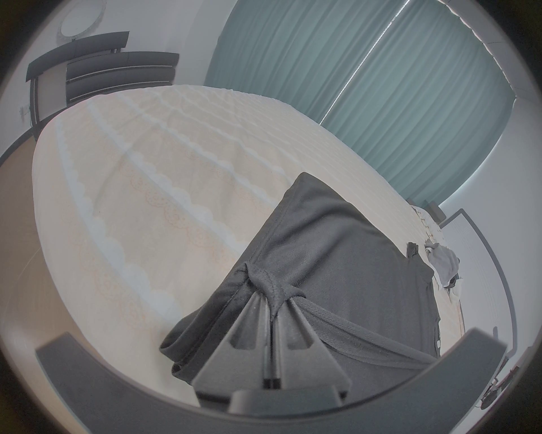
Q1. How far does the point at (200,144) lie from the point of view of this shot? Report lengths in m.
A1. 0.191 m

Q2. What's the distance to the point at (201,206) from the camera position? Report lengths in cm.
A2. 13.5 cm

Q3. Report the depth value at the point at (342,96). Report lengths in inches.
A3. 41.7 in

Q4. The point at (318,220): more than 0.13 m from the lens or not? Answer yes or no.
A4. yes

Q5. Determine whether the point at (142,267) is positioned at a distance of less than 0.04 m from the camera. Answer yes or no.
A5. no

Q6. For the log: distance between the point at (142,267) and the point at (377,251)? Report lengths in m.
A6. 0.323 m

